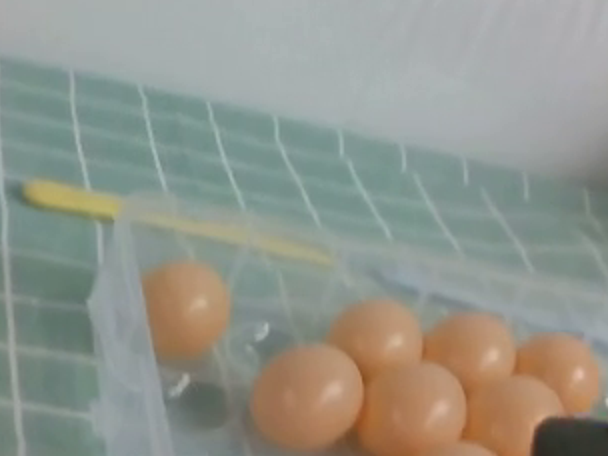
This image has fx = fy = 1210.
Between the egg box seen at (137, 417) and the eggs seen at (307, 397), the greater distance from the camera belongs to the eggs.
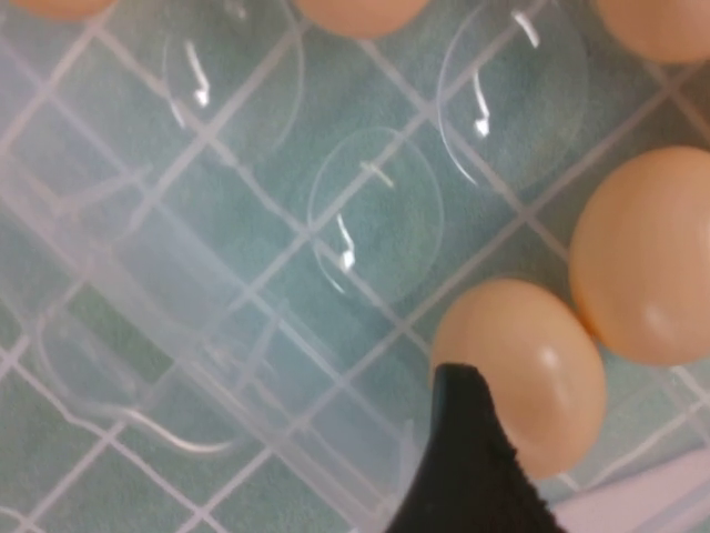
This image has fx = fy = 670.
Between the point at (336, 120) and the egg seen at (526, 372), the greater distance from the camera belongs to the point at (336, 120).
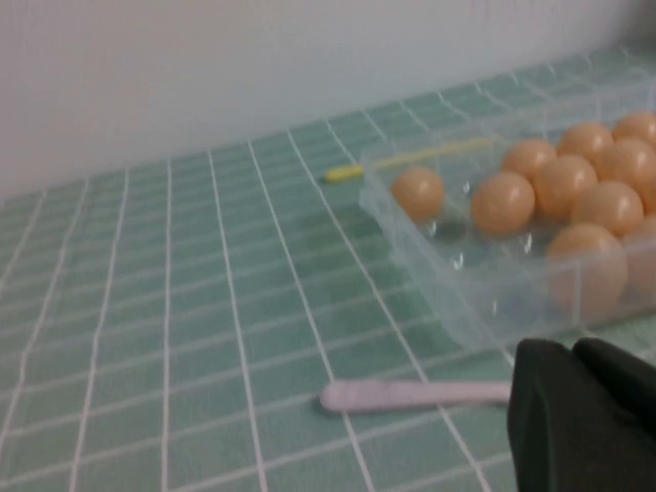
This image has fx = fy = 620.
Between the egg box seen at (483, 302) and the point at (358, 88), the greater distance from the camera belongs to the point at (358, 88).
